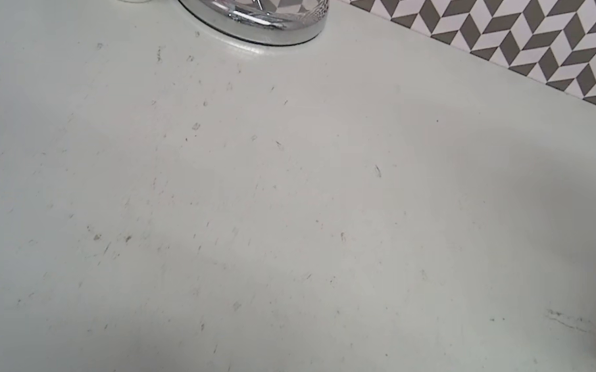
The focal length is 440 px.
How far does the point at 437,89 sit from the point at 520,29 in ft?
0.474

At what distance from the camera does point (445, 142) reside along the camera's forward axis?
0.374 m

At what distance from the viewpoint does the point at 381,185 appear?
1.041 feet

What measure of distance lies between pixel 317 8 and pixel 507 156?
0.207m

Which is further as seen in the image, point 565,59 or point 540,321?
point 565,59

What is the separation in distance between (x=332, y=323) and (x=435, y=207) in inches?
5.00

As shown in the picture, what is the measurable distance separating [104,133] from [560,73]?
48.6 centimetres

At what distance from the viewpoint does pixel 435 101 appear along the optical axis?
404 mm

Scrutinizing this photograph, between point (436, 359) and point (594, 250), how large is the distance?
191 mm

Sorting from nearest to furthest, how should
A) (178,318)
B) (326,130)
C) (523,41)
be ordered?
(178,318) < (326,130) < (523,41)

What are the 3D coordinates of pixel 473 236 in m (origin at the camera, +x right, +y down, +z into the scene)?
(0.123, 0.033, 0.316)

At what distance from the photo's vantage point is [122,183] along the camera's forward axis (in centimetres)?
24.9

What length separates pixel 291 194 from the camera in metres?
0.286

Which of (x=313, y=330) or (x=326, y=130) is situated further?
(x=326, y=130)

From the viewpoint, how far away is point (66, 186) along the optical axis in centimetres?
23.6

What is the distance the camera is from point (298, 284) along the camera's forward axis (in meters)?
0.248

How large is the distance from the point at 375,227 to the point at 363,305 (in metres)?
0.056

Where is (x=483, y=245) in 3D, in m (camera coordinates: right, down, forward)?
(0.129, 0.038, 0.315)

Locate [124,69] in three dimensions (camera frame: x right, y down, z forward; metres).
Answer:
(-0.121, -0.075, 0.303)

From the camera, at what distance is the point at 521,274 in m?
0.311

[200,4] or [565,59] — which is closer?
[200,4]

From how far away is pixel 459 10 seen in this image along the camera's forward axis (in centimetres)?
47.5

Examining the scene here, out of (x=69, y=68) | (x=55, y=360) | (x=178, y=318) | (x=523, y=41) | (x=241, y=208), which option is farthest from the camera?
(x=523, y=41)
